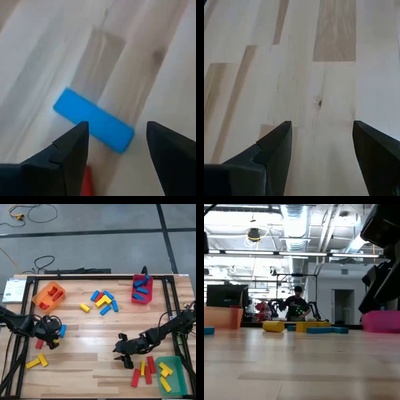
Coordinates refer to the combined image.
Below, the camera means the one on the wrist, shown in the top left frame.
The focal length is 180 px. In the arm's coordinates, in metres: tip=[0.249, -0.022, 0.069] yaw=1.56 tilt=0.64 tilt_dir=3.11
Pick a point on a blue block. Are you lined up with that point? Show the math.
Blue block: pixel (93, 120)
Going straight down, the gripper lands at: (111, 136)
Gap right in the image: about -0.015 m
Gap up in the image: about 0.014 m
Image right, in the arm's axes = (cos(yaw), sin(yaw)) = (cos(1.56), sin(1.56)) = (0.011, 1.000)
Image up, in the arm's axes = (-sin(yaw), cos(yaw)) = (-1.000, 0.011)
Move = gap right * image right + gap up * image up = -0.015 * (0.011, 1.000) + 0.014 * (-1.000, 0.011) = (-0.014, -0.015) m
Target = tip + move = (0.249, -0.022) + (-0.014, -0.015) = (0.235, -0.037) m
Distance to move = sqrt((-0.014)^2 + (-0.015)^2) = 0.021 m
Lined up (within 0.02 m)? 0.021 >= 0.02, so no
